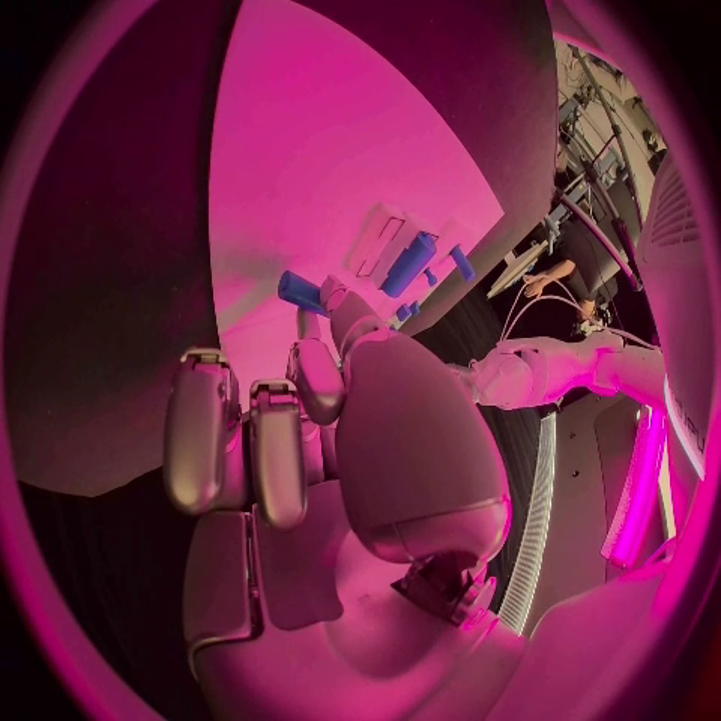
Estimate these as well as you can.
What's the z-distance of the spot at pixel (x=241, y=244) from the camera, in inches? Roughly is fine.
4
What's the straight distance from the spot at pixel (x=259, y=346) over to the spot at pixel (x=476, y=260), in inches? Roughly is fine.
18
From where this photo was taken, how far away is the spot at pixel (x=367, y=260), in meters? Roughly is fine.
0.16
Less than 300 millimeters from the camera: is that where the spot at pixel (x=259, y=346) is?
yep
